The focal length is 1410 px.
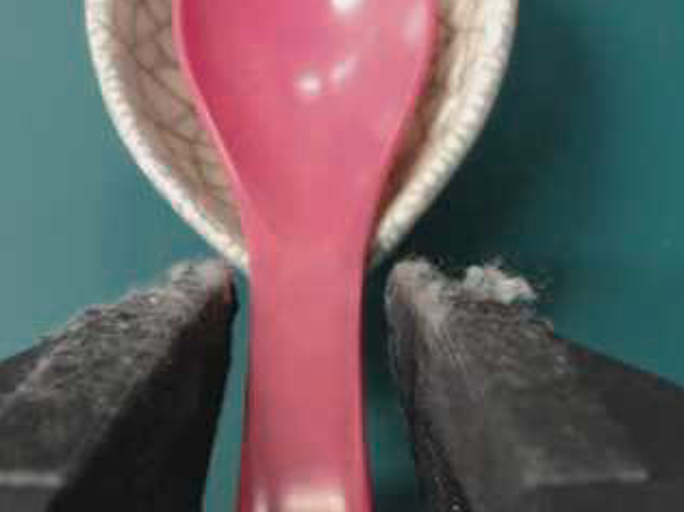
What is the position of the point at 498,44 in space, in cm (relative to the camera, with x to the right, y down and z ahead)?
(2.3, -3.1, 20.7)

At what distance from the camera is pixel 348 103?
20.8 centimetres

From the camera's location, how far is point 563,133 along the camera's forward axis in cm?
23.4

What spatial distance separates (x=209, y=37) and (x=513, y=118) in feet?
0.175

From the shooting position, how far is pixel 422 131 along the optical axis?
0.687 ft

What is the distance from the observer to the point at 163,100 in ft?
0.718

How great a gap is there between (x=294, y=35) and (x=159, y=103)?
23 millimetres

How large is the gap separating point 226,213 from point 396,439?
4.1cm

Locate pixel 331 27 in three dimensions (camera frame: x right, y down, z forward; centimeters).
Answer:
(-0.2, -3.5, 21.9)

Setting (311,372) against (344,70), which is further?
(344,70)

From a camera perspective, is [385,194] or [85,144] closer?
[385,194]

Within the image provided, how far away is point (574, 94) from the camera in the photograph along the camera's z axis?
23.8 cm

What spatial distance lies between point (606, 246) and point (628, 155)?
1.8cm

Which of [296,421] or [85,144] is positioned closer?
[296,421]

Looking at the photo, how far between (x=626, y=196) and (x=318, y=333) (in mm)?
69

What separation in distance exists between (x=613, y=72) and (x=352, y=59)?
0.051m

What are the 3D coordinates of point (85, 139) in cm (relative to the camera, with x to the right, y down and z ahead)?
(-4.3, -2.0, 23.8)

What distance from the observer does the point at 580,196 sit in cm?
22.8

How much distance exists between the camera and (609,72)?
0.240 metres

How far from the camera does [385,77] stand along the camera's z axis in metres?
0.209

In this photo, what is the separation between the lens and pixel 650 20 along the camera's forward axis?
24.5 centimetres
